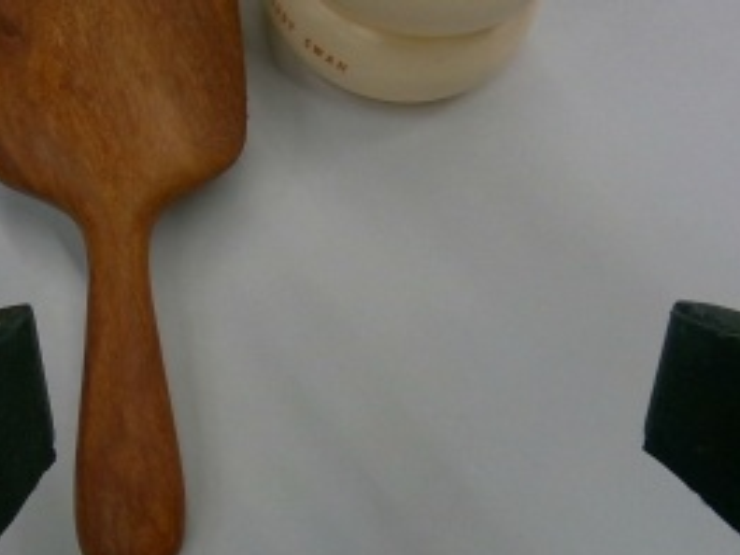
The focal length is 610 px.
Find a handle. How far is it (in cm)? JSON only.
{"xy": [130, 494], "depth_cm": 16.6}
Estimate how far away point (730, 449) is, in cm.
7.6
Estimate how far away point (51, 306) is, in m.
0.197
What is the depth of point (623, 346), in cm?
21.3
